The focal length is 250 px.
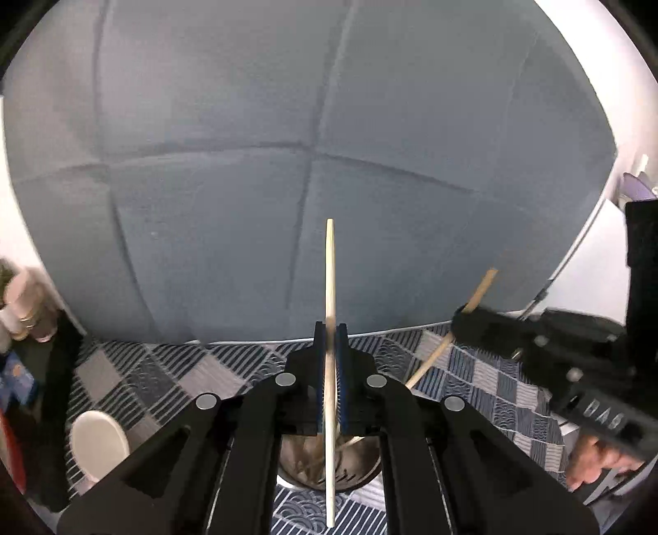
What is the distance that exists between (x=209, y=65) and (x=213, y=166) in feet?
0.290

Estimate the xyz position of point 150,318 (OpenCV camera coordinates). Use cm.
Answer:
(-25.9, 7.4, 29.8)

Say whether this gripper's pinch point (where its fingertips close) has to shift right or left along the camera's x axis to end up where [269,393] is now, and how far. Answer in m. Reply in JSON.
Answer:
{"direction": "left", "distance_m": 0.018}

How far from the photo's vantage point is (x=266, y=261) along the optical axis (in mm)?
275

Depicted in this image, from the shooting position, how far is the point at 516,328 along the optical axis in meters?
0.094

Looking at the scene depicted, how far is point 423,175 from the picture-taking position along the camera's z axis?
23.9 cm

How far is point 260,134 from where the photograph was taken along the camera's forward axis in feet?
0.586

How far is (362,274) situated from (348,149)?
0.552 feet

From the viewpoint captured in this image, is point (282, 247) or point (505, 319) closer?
point (505, 319)

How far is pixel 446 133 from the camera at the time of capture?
0.684 feet

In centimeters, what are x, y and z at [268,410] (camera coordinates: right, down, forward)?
(-1.8, 4.2, 6.5)

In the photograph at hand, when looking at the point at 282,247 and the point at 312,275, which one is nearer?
the point at 282,247

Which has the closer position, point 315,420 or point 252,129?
point 315,420

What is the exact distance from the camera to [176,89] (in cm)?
13.1

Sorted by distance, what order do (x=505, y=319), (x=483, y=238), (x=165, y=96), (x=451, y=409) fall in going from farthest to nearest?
1. (x=483, y=238)
2. (x=165, y=96)
3. (x=505, y=319)
4. (x=451, y=409)

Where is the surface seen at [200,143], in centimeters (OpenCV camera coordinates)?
(-10.4, -10.1, 16.9)

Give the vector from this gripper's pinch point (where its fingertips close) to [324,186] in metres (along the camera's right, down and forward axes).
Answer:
(-0.002, -0.110, 0.096)

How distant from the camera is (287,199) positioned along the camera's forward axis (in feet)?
0.746

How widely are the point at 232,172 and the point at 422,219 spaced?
0.213 metres

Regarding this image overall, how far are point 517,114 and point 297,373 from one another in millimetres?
347

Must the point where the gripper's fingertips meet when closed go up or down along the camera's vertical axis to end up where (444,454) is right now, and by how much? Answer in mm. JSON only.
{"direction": "down", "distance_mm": 18}

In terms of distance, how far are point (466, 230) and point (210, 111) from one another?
334 millimetres

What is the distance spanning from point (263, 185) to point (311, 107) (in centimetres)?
8.1

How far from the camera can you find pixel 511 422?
35.5 cm

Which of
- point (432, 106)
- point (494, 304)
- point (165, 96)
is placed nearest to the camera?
point (165, 96)

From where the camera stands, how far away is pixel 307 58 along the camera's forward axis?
14.3 centimetres

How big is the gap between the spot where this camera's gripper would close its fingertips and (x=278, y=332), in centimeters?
27.8
